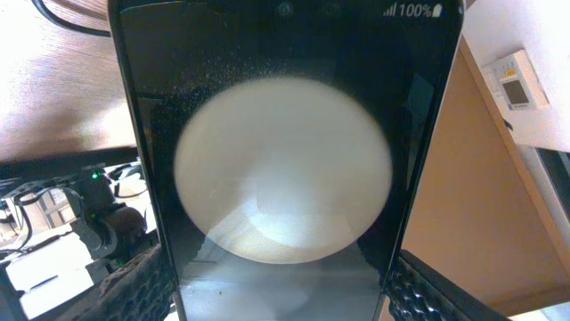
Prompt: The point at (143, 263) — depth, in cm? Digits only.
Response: 7.8

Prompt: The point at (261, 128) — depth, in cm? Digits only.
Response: 6.9

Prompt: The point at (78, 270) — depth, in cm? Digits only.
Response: 47.2

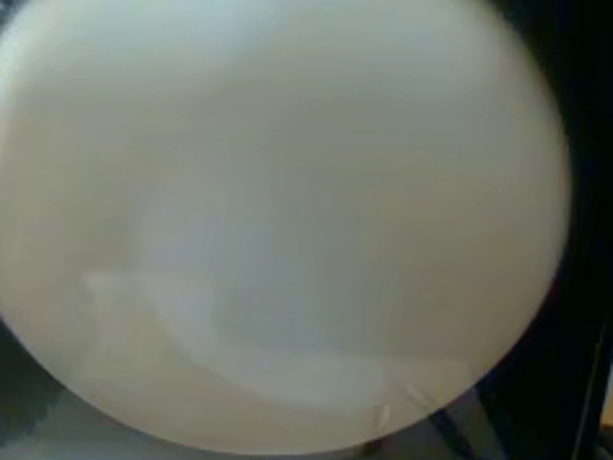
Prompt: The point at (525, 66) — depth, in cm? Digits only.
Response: 7.0

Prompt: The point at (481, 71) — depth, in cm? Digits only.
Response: 7.0

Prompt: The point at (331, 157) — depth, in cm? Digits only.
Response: 7.3

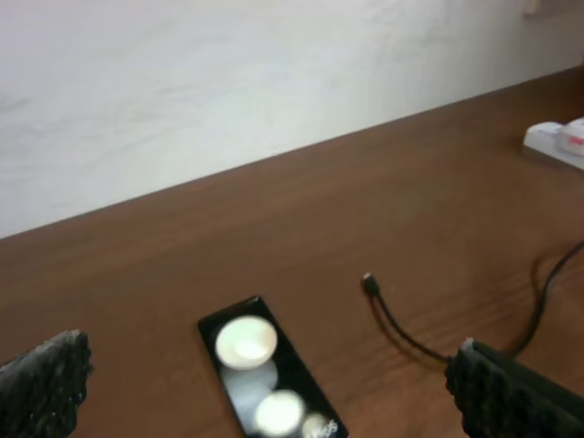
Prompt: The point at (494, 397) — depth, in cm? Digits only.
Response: 8.4

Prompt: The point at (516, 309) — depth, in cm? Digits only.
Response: 37.9

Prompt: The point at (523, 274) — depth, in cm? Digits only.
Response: 41.3

